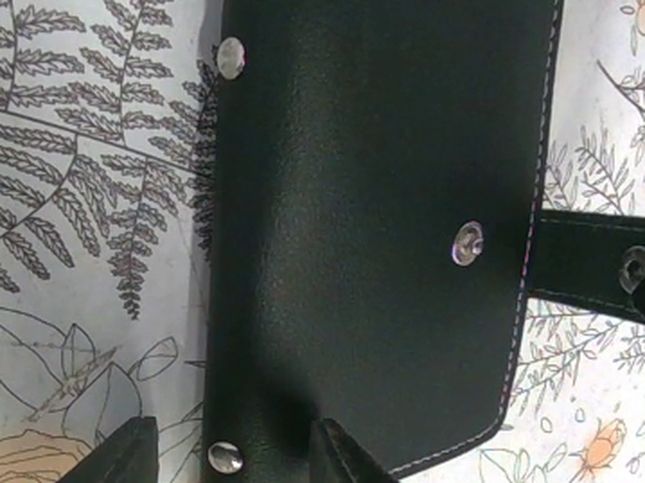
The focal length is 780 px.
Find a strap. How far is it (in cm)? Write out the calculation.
Location: (581, 246)
Endpoints: (601, 313), (617, 216)
Apparent size = √((617 − 601)² + (313 − 216)²) = 98 px
Real size ≈ 2.0 cm
Depth = focal length × real size / apparent size = 780 × 2.0 / 98 = 15.9 cm
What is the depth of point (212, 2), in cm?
13.1
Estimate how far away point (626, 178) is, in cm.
20.7
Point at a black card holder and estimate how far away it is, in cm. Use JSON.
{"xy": [385, 103], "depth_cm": 13.6}
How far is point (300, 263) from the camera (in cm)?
13.8
